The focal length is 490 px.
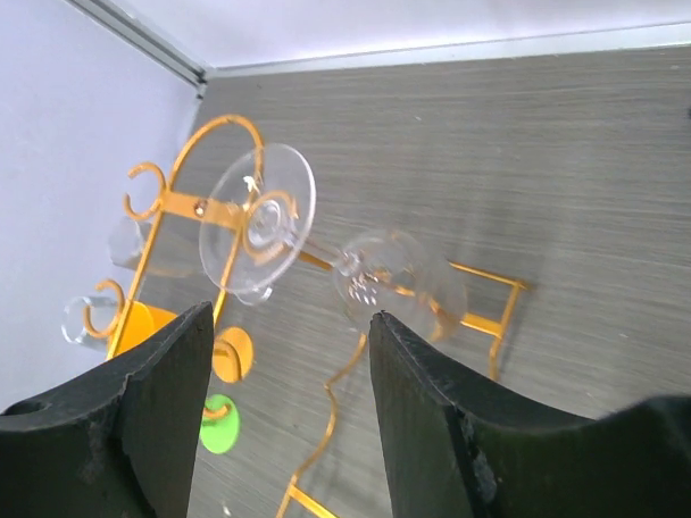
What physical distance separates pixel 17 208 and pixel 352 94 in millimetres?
518

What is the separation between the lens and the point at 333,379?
57.0 cm

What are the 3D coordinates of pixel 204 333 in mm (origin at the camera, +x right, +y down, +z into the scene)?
(-39, 20, 131)

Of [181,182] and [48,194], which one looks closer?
[48,194]

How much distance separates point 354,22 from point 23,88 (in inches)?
18.78

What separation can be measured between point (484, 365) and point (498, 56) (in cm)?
34.0

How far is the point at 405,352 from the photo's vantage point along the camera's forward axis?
0.11 metres

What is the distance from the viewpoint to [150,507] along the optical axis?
0.277 ft

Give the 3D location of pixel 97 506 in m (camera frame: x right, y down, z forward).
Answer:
(-0.033, 0.033, 0.062)

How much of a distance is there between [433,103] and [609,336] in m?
0.32

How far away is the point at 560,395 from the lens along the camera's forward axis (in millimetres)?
452

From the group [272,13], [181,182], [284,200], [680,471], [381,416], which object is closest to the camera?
[680,471]

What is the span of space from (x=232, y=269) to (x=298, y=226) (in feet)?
0.14

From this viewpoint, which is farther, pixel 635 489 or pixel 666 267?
pixel 666 267

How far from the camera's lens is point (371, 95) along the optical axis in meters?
0.65

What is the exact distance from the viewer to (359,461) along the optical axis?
20.91 inches

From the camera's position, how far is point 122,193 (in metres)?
0.82

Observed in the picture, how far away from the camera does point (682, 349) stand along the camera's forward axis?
0.42 metres

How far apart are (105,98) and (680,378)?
2.707 feet

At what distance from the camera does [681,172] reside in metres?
0.45

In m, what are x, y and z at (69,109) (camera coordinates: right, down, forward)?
(-0.426, -0.232, 0.720)

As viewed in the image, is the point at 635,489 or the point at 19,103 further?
the point at 19,103

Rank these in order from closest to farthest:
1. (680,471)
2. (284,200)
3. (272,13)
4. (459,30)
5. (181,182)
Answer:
(680,471) → (284,200) → (459,30) → (272,13) → (181,182)
